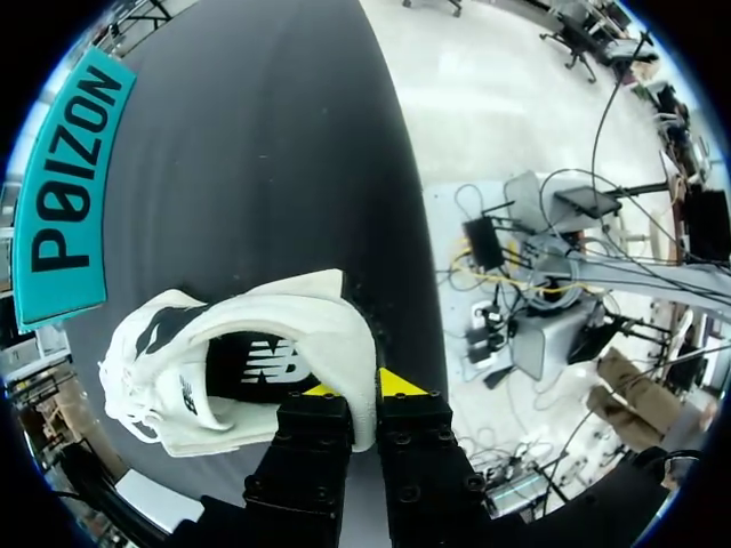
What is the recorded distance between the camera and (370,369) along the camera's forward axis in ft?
0.330

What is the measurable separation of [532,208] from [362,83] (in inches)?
29.03

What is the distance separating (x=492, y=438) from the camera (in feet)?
3.413

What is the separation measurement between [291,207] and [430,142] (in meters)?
0.961

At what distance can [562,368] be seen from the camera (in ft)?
2.199

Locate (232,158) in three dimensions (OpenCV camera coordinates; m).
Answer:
(-0.118, -0.108, 0.169)

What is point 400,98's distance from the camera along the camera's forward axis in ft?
2.870

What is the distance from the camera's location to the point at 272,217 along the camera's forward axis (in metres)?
0.175

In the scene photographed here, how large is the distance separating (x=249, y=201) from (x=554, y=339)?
95.0 cm

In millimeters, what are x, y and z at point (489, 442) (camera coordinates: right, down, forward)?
(723, 951, 1042)

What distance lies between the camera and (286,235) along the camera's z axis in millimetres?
177

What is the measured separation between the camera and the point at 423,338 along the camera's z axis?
0.187 meters

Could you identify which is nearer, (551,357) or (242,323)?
(242,323)

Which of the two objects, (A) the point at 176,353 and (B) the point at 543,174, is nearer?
(A) the point at 176,353

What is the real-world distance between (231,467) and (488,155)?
1311mm

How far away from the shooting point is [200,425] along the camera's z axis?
93 millimetres

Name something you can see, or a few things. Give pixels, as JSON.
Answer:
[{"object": "white shoe", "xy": [229, 367]}]

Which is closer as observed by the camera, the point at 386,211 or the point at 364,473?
the point at 386,211
